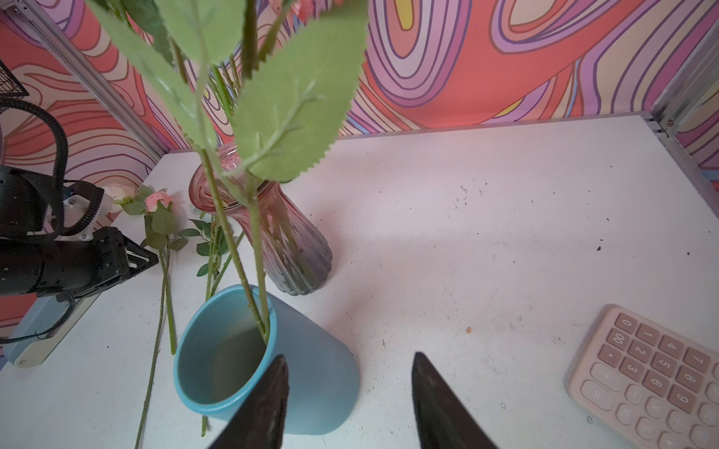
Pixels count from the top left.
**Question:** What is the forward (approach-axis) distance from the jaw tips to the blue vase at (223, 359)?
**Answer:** Around 0.068 m.

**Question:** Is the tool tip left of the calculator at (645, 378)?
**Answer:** Yes.

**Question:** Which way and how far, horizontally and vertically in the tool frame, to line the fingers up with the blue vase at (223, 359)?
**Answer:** Left: 0.097 m, then down: 0.087 m.

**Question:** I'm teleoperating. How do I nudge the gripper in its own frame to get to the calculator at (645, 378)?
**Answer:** Right: 0.299 m, then down: 0.154 m, then forward: 0.102 m.

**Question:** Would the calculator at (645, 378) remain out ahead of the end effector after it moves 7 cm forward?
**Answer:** Yes.

